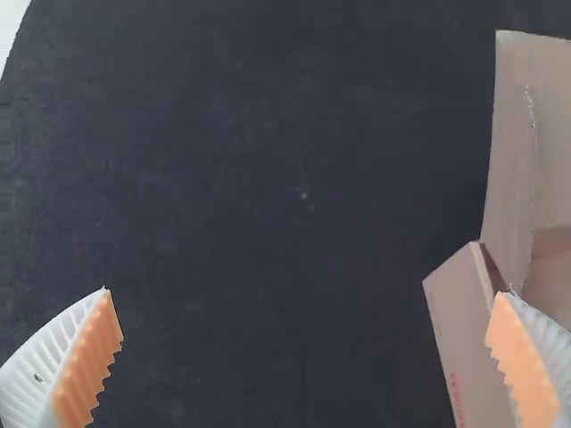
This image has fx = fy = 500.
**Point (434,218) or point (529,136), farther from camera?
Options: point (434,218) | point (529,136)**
point (434,218)

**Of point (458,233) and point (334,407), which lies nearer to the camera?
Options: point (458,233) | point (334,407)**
point (334,407)

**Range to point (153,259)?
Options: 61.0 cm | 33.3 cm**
33.3 cm

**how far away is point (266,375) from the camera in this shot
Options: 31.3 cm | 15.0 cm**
31.3 cm

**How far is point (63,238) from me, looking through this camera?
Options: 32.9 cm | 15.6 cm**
32.9 cm

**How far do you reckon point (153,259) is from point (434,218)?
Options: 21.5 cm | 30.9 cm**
21.5 cm

